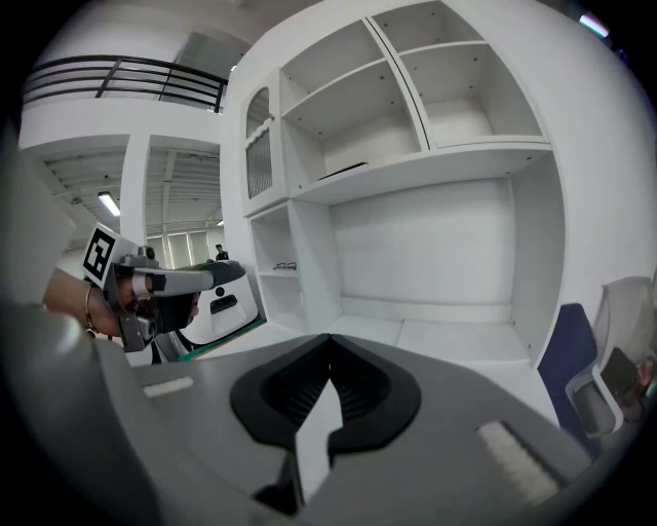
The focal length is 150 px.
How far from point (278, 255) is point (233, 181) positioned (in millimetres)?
970

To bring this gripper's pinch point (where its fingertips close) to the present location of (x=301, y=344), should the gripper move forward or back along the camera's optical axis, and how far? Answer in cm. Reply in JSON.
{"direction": "back", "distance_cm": 1.8}

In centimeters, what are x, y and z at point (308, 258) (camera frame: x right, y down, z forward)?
(-8.0, -0.5, 53.9)

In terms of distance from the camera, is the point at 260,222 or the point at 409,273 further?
the point at 260,222

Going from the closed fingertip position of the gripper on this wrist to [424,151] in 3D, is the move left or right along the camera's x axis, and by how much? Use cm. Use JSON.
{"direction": "right", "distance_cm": 19.7}

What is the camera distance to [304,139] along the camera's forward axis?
0.52m

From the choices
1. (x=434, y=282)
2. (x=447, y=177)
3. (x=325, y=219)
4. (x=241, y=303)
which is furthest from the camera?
(x=241, y=303)

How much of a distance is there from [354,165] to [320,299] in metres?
0.47

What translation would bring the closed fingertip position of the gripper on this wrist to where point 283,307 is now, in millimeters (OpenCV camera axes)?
(-239, 196, 658)

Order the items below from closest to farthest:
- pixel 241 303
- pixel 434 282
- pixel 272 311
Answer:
pixel 434 282 < pixel 272 311 < pixel 241 303

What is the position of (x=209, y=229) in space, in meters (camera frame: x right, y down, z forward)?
(-4.757, -1.182, 5.098)

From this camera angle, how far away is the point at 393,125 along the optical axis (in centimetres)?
44.8

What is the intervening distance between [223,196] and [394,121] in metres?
1.60

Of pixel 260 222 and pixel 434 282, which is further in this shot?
pixel 260 222

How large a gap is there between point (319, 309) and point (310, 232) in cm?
29.3

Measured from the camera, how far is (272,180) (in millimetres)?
480

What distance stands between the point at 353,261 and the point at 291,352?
605mm

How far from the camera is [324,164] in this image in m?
0.64

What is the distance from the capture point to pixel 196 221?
4529mm

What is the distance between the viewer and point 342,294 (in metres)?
0.73

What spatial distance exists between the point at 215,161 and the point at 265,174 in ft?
7.97

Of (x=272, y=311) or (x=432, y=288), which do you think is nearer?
(x=432, y=288)

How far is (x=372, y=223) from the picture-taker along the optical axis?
58.9cm

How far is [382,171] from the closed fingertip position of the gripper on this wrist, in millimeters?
366

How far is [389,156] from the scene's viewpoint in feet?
1.61

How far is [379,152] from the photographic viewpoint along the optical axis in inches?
19.96

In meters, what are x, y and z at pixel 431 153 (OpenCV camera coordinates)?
(0.202, -0.214, 0.243)
